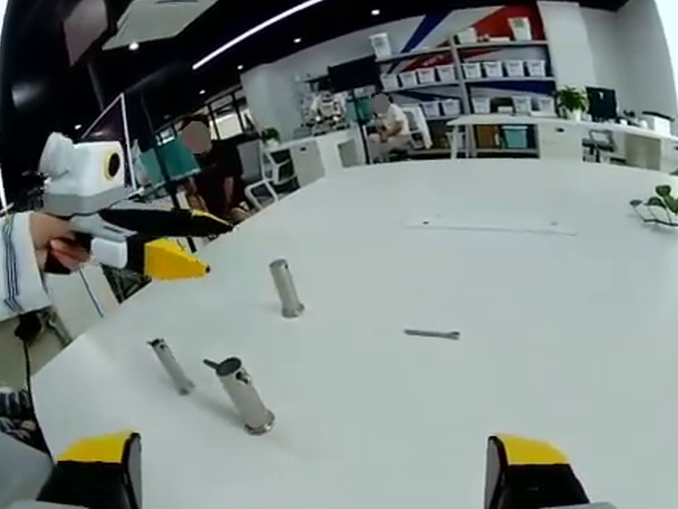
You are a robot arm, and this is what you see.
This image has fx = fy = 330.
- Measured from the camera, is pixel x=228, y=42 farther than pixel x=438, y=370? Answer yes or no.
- yes
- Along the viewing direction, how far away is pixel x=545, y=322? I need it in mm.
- The z-distance from the camera to pixel x=545, y=322 is 265 millimetres.
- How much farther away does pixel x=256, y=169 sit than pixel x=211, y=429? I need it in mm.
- The front-to-back separation from pixel x=211, y=429 back to pixel x=256, y=169 is 2345 millimetres.
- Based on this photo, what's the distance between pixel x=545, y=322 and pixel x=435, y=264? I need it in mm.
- The vector from pixel x=545, y=322 to pixel x=435, y=264 has a length of 168 millimetres.
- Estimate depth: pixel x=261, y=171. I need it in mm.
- The distance from the camera to pixel x=261, y=171 is 2534 millimetres.
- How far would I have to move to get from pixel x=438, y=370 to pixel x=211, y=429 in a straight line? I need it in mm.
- The direct distance between pixel x=438, y=370 and pixel x=211, y=429 works out to 194 millimetres.
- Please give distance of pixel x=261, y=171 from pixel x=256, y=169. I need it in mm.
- Pixel x=261, y=171 and pixel x=256, y=169 sit about 69 millimetres from each other.
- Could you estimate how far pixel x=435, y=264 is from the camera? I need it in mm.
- The camera sees pixel x=435, y=264 at a depth of 408 millimetres.
